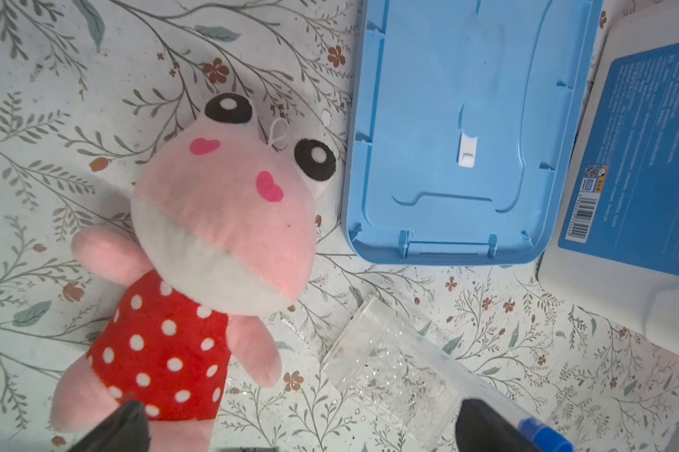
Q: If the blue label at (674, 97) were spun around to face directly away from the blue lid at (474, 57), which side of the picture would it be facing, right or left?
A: right
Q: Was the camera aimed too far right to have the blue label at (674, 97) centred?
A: no
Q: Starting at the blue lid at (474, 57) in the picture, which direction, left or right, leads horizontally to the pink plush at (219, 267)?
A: left
